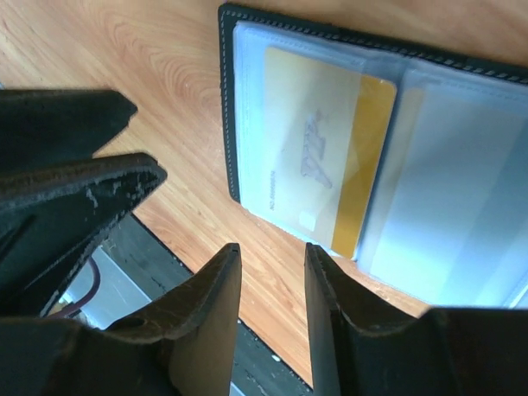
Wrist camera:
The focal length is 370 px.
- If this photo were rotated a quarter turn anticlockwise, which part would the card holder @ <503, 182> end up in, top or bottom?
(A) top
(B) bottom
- A
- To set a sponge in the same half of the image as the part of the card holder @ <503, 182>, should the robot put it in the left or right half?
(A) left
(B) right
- B
